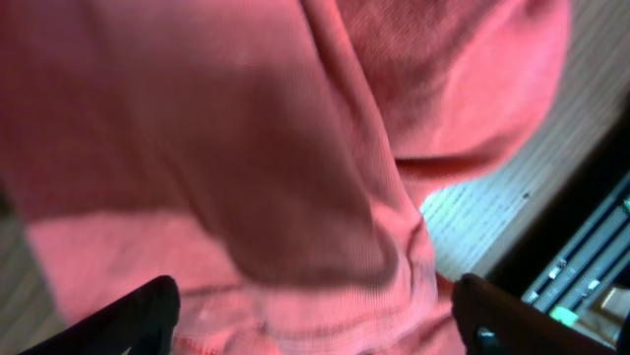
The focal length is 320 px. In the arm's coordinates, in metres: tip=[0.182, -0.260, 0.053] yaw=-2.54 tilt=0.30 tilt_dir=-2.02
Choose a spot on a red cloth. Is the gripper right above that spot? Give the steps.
Red cloth: at (237, 133)
Where the gripper would land: (289, 228)
Offset right in the picture ≈ -0.019 m
Offset up in the picture ≈ 0.038 m
Picture right, in the arm's axes = (cos(yaw), sin(yaw)) = (cos(-2.54), sin(-2.54)) = (-0.824, -0.566)
Picture up, in the arm's axes = (-sin(yaw), cos(yaw)) = (0.566, -0.824)
Move = offset right * picture right + offset up * picture up = -0.019 * (-0.824, -0.566) + 0.038 * (0.566, -0.824) = (0.037, -0.021) m
Goal = tip + move = (0.182, -0.260) + (0.037, -0.021) = (0.219, -0.281) m
Length of the move = sqrt(0.037^2 + (-0.021)^2) = 0.043 m
Lined up (within 0.02 m)? 0.043 >= 0.02, so no
